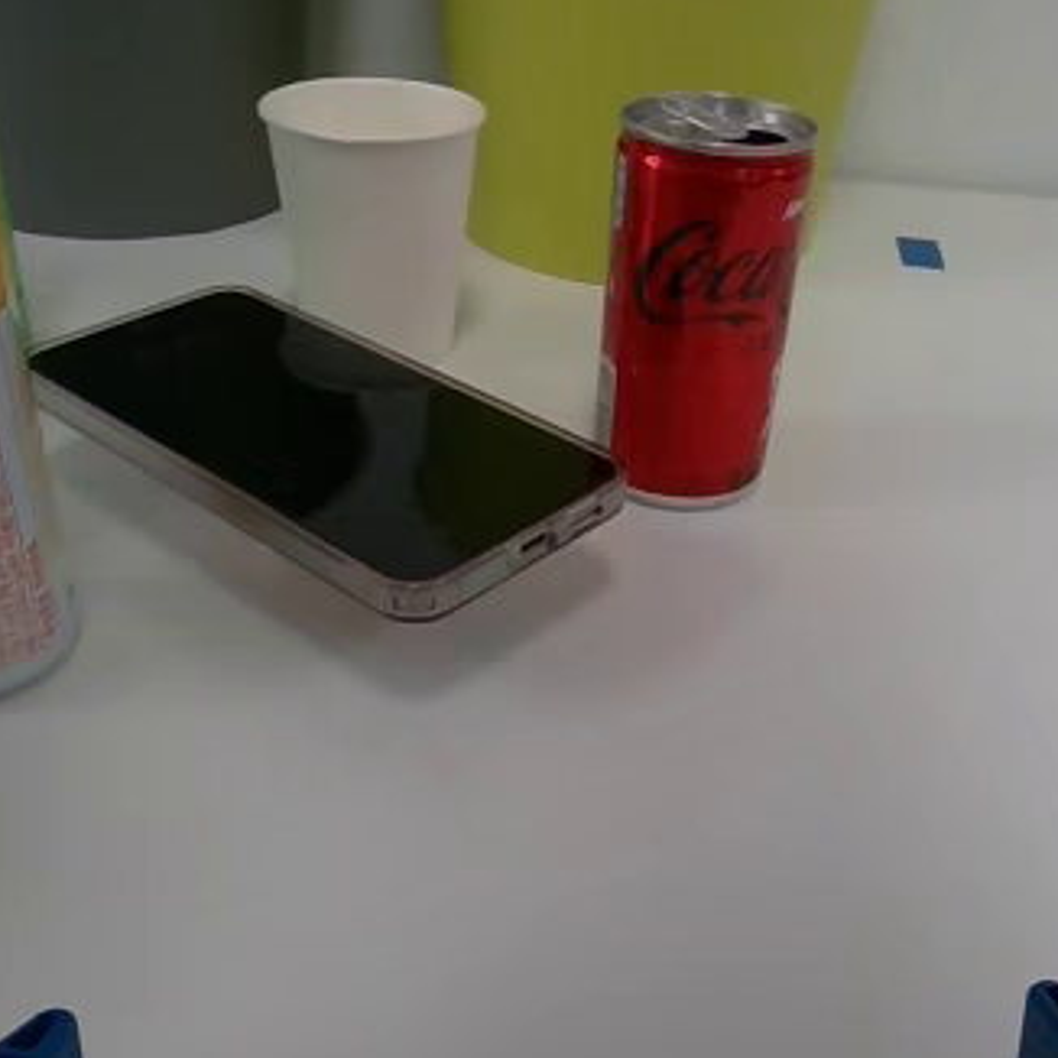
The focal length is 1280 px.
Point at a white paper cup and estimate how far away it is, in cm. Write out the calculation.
Location: (371, 196)
Endpoints: (280, 200), (464, 226)
Apparent span = sqrt((464 - 280)^2 + (226 - 200)^2) = 186 px
Actual span: about 5.9 cm
Depth = focal length * actual span / apparent span = 1280 * 5.9 / 186 = 40.6 cm
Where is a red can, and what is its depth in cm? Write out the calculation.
Location: (705, 219)
Endpoints: (672, 501), (722, 95)
Apparent span = sqrt((722 - 672)^2 + (501 - 95)^2) = 409 px
Actual span: about 11.1 cm
Depth = focal length * actual span / apparent span = 1280 * 11.1 / 409 = 34.7 cm
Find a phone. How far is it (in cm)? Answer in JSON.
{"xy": [394, 485], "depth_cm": 30.3}
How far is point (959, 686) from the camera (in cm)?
31.7
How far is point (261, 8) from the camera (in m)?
0.511
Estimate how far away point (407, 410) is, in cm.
33.4
